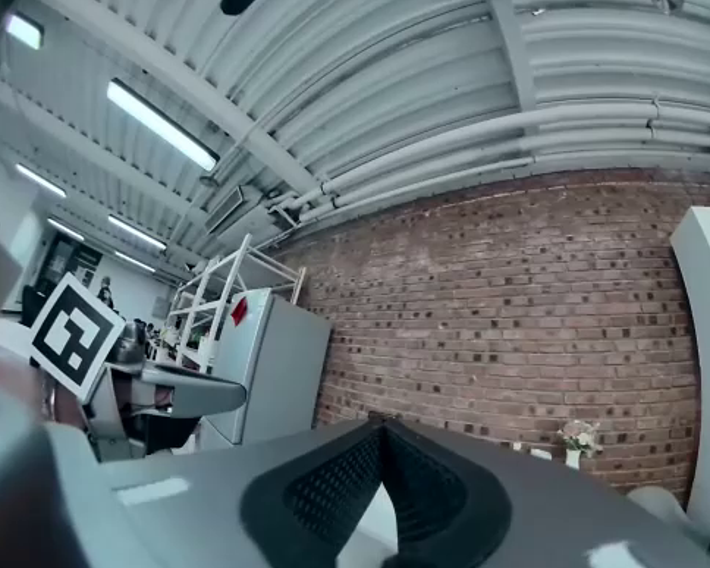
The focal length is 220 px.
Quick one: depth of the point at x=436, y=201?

approx. 1556 mm

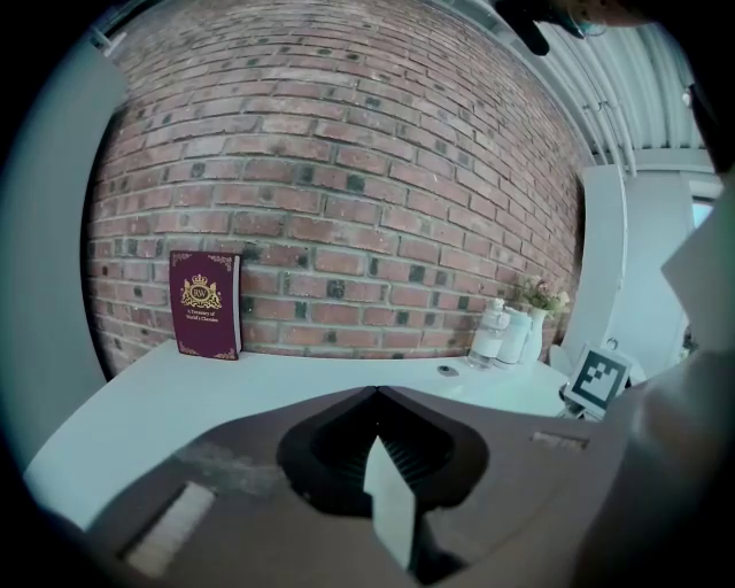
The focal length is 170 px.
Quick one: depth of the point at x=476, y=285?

approx. 476 mm

